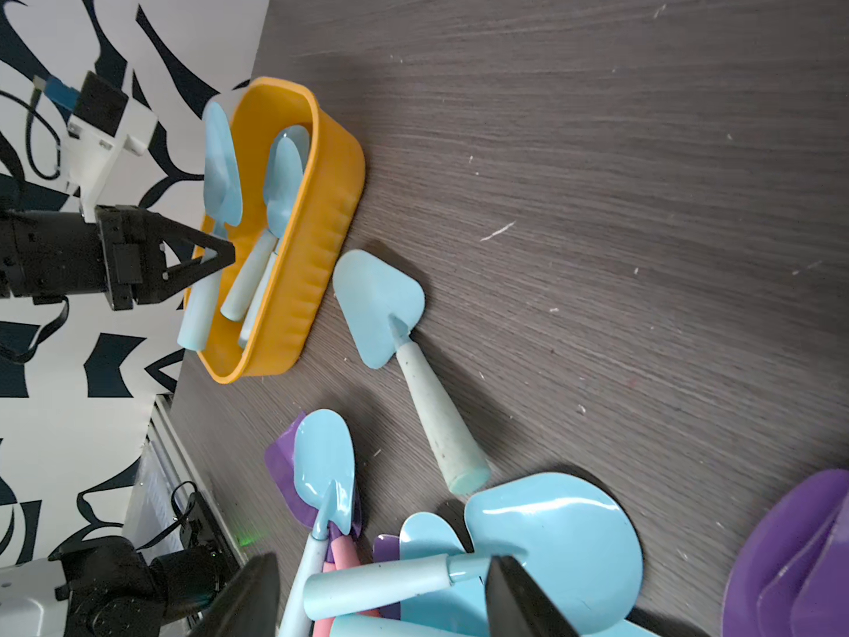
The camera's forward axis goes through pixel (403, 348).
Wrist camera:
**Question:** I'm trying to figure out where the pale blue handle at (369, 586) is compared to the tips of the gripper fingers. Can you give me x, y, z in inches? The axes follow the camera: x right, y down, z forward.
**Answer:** (-0.5, 3.4, 5.8)

